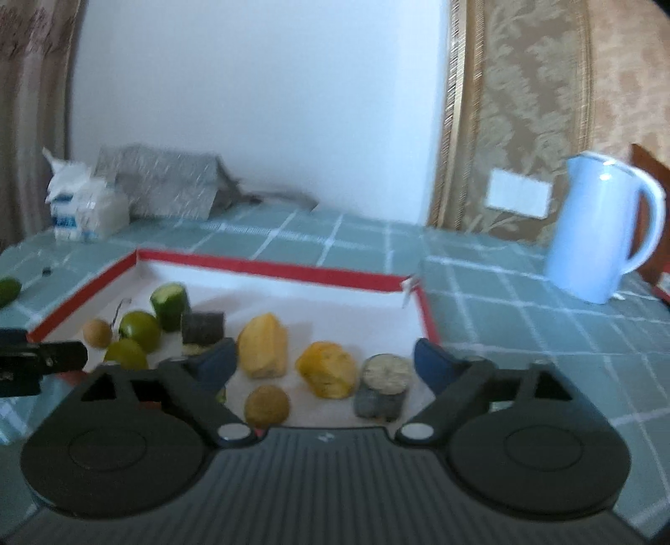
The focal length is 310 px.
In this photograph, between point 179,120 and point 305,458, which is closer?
point 305,458

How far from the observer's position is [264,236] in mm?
485

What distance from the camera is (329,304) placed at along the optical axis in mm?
315

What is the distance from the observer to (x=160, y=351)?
225 mm

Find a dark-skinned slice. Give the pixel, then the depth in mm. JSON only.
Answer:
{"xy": [383, 394], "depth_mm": 178}

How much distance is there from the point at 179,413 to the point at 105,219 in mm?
497

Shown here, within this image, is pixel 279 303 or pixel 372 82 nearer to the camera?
pixel 279 303

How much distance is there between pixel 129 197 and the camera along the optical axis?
49.7cm

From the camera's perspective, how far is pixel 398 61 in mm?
636

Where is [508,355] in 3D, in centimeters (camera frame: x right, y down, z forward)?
(17.9, 8.7, 26.0)

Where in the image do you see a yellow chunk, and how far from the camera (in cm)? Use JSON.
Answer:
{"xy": [329, 375], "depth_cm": 20.2}

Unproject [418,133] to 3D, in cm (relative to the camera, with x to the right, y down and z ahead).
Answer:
(23.1, -32.7, 70.1)

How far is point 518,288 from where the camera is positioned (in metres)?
0.40

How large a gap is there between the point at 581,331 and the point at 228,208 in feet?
2.09

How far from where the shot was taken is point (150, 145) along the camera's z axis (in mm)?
799

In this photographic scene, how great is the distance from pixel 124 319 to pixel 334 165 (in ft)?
2.14

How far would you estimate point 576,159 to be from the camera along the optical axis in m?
0.37

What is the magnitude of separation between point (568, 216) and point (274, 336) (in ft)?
1.62

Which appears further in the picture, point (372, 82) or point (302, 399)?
point (372, 82)

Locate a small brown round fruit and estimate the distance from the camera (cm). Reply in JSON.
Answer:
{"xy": [266, 404], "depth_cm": 16.5}
